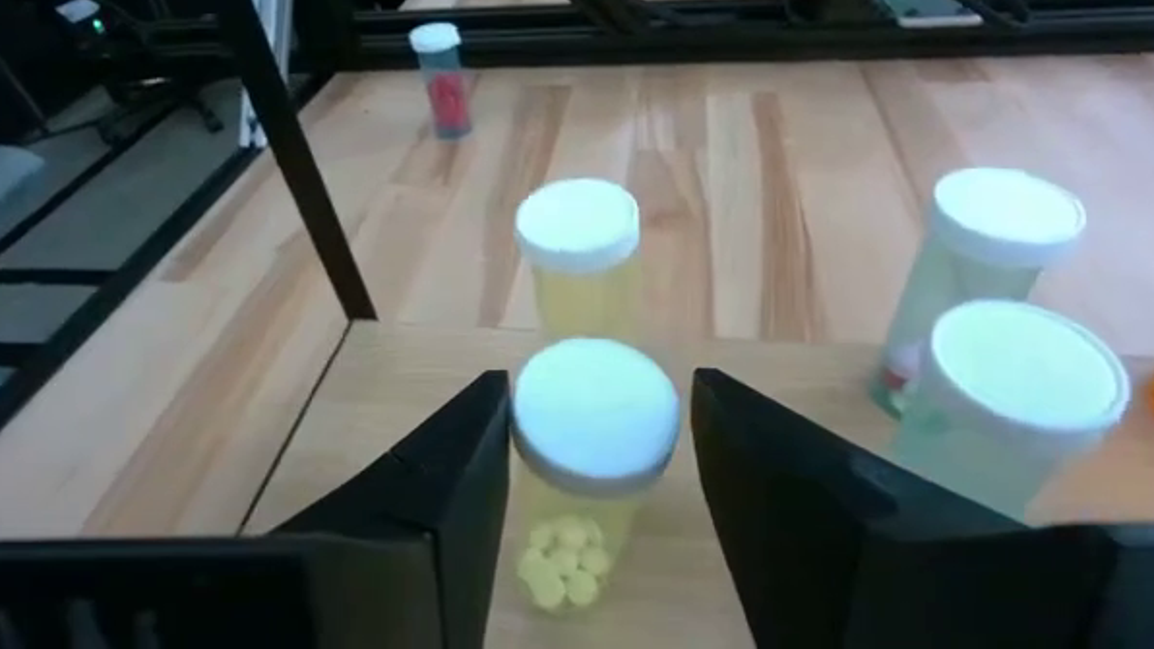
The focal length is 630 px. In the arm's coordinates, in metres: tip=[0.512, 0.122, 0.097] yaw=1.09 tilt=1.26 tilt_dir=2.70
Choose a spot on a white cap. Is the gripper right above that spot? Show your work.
White cap: pixel (595, 403)
Spot straight below the gripper: (614, 402)
Gap right in the image ≈ -0.003 m
Gap up in the image ≈ -0.006 m
Image right, in the arm's axes = (cos(yaw), sin(yaw)) = (cos(1.09), sin(1.09)) = (0.462, 0.887)
Image up, in the arm's axes = (-sin(yaw), cos(yaw)) = (-0.887, 0.462)
Move = gap right × image right + gap up × image up = -0.003 × (0.462, 0.887) + (-0.006) × (-0.887, 0.462) = (0.004, -0.005) m
Target = tip + move = (0.512, 0.122) + (0.004, -0.005) = (0.516, 0.117) m
Distance to move = √(0.004² + (-0.005)²) = 0.006 m
Lined up (within 0.02 m)? 0.006 < 0.02, so yes
